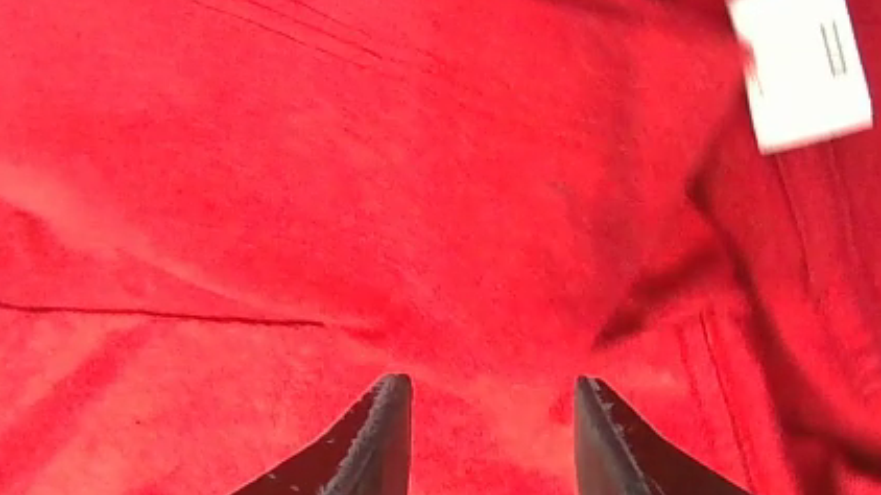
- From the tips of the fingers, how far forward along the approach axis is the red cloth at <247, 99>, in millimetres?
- 66 mm.
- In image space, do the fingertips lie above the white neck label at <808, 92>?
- Nope.
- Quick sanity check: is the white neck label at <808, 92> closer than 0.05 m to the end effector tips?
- Nope.
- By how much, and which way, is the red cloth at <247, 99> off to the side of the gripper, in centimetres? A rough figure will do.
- 5 cm left.
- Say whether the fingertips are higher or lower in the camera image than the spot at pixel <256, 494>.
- Higher.
